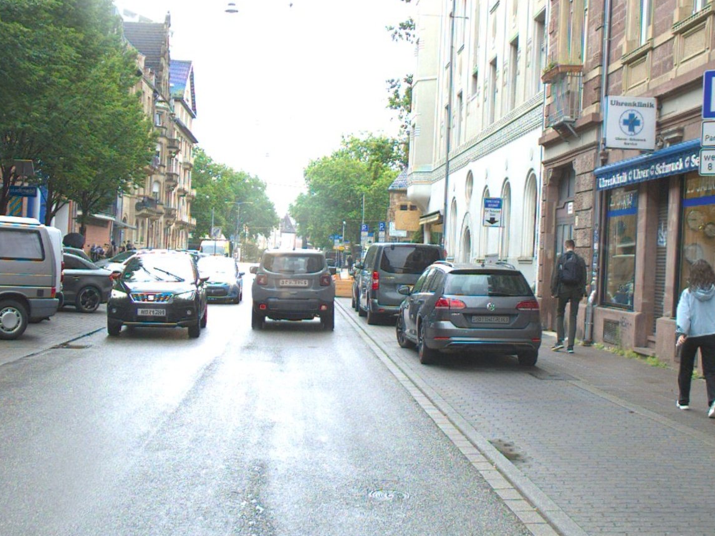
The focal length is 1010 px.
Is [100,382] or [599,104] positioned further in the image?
[599,104]

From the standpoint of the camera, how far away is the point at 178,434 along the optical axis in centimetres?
864

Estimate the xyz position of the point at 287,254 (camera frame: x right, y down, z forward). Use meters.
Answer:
(-1.45, -0.26, 20.88)

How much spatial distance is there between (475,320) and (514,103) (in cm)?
1566

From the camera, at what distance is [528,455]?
8110mm

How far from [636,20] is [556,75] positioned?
2.70 meters

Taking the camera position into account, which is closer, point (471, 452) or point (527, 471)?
point (527, 471)

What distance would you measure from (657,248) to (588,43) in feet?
17.1

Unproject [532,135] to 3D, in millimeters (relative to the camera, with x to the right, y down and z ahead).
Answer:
(4384, -3187, 25465)

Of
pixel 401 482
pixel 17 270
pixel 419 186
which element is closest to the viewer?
pixel 401 482

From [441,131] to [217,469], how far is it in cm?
3495

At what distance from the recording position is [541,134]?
80.4 feet

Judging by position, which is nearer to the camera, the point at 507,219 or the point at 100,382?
the point at 100,382

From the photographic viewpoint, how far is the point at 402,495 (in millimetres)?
6616

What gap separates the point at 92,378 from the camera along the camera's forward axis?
1229 centimetres

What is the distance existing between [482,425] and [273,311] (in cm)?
1153

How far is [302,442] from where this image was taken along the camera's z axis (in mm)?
8294

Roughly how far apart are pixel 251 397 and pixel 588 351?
8360mm

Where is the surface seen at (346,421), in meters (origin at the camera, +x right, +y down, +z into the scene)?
(-0.10, 1.37, 9.44)

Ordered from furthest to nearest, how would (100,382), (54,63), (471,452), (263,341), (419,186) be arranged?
1. (419,186)
2. (54,63)
3. (263,341)
4. (100,382)
5. (471,452)

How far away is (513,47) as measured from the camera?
2882cm

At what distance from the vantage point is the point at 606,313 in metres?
18.7

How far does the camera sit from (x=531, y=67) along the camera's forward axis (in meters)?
25.9
